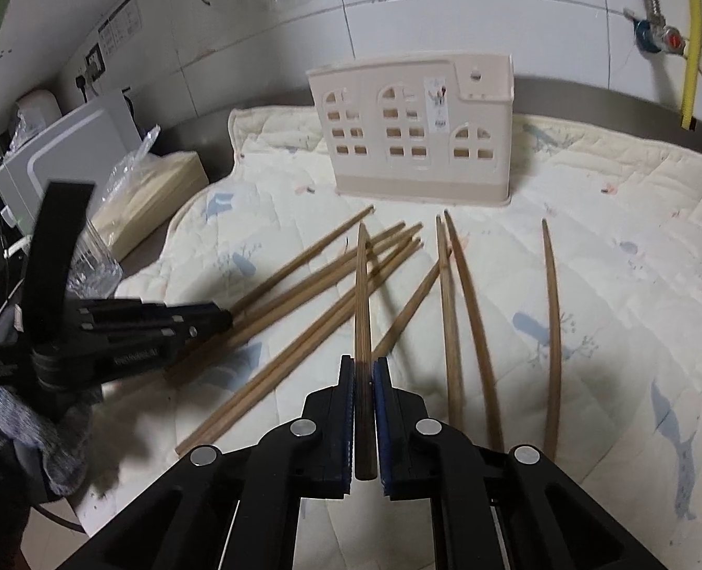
[request] Does the spot at pixel <403, 403> or the spot at pixel <106, 142> sit farther from the camera?
[reply] the spot at pixel <106, 142>
[request] If I'm looking through this camera, how far away is the spot at pixel <254, 206>?
[reply] 37.0 cm
[request] distance from camera to the spot at pixel <509, 323>?
[reply] 18.5 cm
[request] Which is the more faraway one, the spot at pixel <462, 306> or the spot at pixel <512, 380>?
[reply] the spot at pixel <462, 306>
[request] Depth to the spot at pixel <604, 107>, please.
[reply] 23.9 cm
[request] How distant is the spot at pixel <254, 206> from the spot at pixel <462, 306>?
[reply] 27.7 cm
[request] Using depth, how far is the spot at pixel <106, 142> from the spot at pixel <604, 107>?
[reply] 75.0 cm
